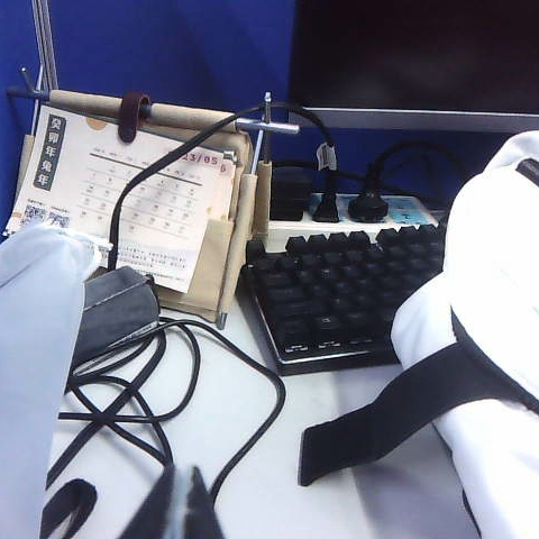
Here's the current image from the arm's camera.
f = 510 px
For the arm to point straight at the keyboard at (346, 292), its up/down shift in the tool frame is 12.0cm down.
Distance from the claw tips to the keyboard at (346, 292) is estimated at 30.3cm.
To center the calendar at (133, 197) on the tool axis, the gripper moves 7.2cm left and 6.5cm down.
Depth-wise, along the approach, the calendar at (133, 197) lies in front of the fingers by 31.5cm.
